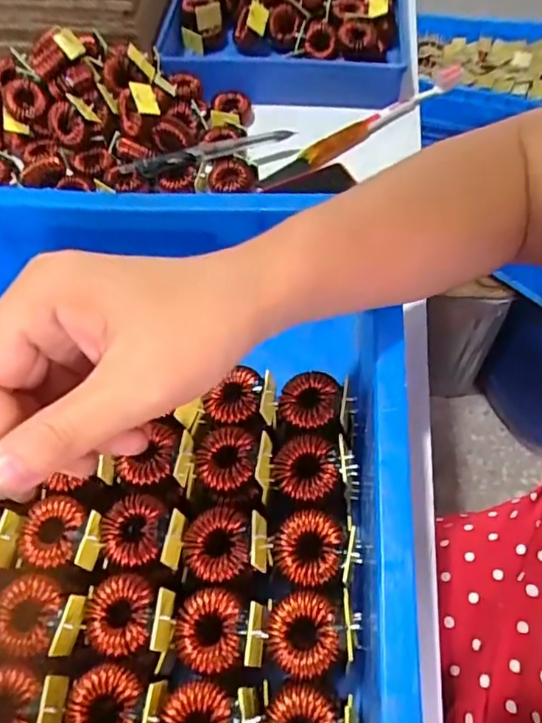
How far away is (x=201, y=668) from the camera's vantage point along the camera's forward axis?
0.798ft

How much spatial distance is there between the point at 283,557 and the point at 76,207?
238 mm

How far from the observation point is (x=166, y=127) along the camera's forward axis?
1.502 feet

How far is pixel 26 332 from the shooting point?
7.19 inches

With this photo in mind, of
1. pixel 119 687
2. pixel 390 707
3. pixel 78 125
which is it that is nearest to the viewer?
pixel 390 707

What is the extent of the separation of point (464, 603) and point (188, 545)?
0.804 ft

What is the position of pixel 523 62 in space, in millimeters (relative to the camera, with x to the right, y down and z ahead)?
(555, -653, 1190)

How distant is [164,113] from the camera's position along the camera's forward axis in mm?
458

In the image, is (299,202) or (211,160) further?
(211,160)

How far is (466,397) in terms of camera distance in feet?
3.627

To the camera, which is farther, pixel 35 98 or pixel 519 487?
pixel 519 487

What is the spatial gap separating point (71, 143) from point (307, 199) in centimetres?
24.2

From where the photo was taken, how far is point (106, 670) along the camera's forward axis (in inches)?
9.64

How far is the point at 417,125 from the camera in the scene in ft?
1.726

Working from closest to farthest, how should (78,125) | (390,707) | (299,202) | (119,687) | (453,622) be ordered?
(390,707)
(119,687)
(299,202)
(453,622)
(78,125)

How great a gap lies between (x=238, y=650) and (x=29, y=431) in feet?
0.457

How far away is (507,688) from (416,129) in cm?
47.1

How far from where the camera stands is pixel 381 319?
0.277 m

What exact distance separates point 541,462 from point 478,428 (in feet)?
0.432

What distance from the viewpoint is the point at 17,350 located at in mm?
183

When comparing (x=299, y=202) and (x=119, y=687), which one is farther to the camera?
(x=299, y=202)

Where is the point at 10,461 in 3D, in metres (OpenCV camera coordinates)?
(-0.082, 0.032, 0.176)

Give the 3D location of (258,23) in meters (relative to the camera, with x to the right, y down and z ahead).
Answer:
(-0.012, -0.329, 0.543)
